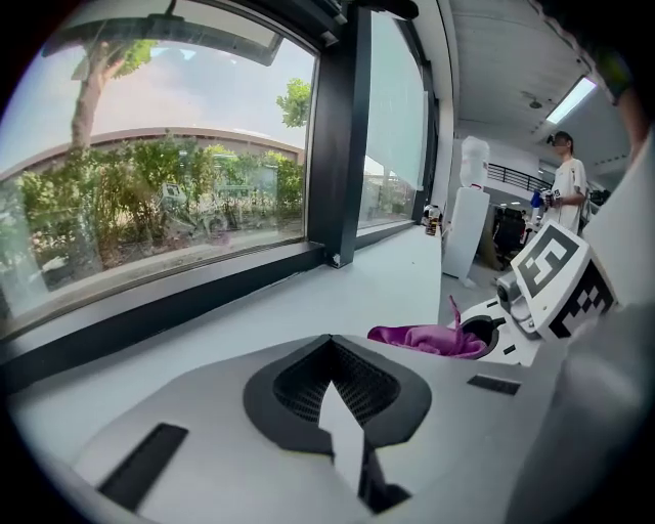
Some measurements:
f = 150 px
1. From this vantage point, how far off is pixel x=299, y=198? Tell me briefly.
Roughly 388 millimetres.
2. From this vantage point, how far off is pixel x=282, y=160? Tell me briefly.
Roughly 318 millimetres.
3. From this vantage point, how far off is pixel x=259, y=291? Tell me briefly.
Roughly 270 millimetres.
